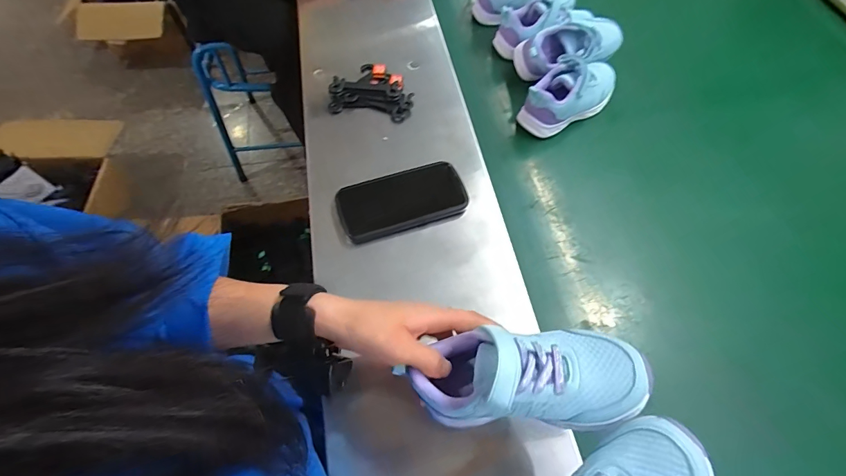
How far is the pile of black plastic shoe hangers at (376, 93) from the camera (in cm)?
60.2
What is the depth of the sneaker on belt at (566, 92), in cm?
60.3
